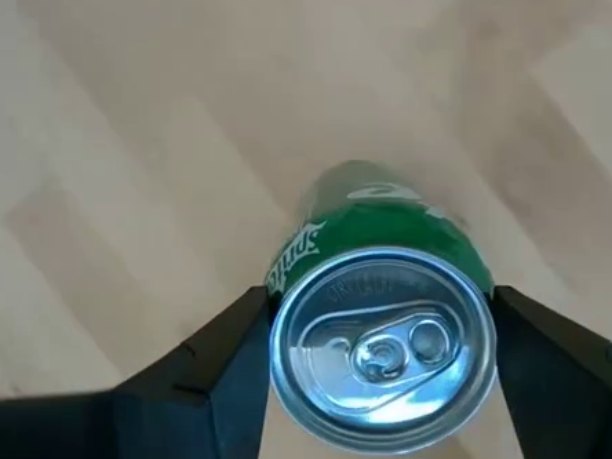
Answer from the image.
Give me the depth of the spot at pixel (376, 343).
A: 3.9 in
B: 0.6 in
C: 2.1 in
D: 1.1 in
A
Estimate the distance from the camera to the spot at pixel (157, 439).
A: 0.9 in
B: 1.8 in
B
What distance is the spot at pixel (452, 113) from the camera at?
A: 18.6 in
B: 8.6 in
B
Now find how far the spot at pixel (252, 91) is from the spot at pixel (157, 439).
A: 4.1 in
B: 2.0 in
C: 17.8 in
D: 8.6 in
D
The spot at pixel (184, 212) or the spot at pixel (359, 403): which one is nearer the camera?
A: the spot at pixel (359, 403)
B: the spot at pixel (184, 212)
A
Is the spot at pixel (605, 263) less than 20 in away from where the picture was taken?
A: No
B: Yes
B
